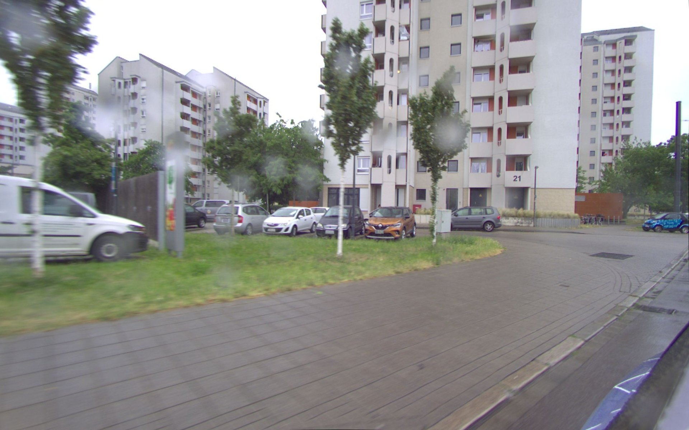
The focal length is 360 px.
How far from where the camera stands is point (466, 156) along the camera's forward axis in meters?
32.9

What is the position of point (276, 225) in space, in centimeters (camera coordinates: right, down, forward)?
(-314, 70, 1753)

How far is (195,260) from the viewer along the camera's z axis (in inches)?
330

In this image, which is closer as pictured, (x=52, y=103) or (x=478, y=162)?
(x=52, y=103)

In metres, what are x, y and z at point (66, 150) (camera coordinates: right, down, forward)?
(-13.62, -2.91, 17.73)

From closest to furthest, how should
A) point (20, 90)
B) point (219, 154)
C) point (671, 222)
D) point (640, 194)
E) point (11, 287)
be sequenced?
1. point (11, 287)
2. point (20, 90)
3. point (219, 154)
4. point (671, 222)
5. point (640, 194)

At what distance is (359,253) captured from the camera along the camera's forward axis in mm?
10282

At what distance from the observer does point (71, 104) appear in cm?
543

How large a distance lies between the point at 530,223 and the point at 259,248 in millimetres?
23949

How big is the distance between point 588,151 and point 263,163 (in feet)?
239

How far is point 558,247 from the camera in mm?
13222

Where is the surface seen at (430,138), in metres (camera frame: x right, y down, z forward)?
(2.71, -2.08, 10.70)

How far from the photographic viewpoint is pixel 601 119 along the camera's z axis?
73507mm

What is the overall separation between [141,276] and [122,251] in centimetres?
217

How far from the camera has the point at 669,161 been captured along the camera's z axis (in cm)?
3710

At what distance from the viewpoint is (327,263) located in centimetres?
793

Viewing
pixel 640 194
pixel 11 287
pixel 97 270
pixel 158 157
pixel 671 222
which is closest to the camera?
pixel 11 287

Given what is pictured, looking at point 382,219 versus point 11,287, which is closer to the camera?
point 11,287

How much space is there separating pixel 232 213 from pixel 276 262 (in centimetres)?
863

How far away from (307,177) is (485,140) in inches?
656

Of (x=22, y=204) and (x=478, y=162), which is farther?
(x=478, y=162)

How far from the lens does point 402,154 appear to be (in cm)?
3221

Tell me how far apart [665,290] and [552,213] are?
23.2 meters
